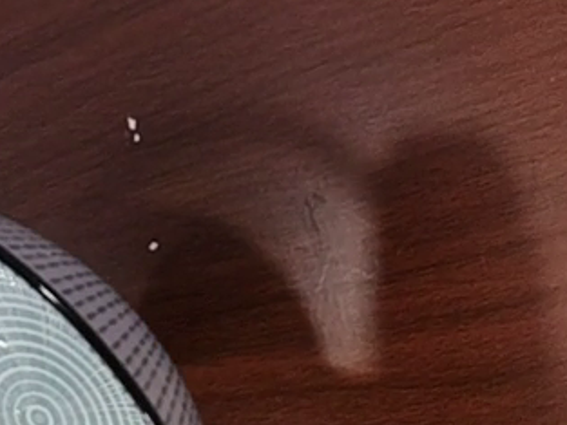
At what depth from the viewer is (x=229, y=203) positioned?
6.75 inches

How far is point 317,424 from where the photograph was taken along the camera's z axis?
161mm

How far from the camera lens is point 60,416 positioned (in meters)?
0.12

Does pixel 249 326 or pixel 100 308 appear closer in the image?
pixel 100 308

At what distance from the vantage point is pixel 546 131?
154 millimetres

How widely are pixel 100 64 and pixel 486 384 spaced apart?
0.15 meters

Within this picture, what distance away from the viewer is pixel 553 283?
0.15 meters

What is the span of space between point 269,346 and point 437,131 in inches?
2.89

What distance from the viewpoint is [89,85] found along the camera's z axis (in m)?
0.18

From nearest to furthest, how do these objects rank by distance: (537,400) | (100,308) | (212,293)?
(100,308)
(537,400)
(212,293)

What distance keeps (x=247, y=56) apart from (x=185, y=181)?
0.04m

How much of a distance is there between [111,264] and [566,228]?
0.422ft

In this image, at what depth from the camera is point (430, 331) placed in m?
0.16

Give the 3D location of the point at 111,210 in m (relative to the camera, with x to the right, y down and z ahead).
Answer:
(-0.051, 0.000, 0.179)

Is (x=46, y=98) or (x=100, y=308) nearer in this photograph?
(x=100, y=308)

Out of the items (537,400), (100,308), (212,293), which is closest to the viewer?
(100,308)

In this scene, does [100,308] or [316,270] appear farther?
[316,270]

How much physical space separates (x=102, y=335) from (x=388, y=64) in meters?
0.12

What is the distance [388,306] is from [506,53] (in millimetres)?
75

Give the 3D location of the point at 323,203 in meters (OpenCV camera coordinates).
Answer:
(0.011, -0.002, 0.166)

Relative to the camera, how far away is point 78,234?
0.592 feet

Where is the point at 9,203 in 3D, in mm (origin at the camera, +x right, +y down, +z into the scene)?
(-89, -2, 187)

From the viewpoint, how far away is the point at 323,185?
0.17 meters
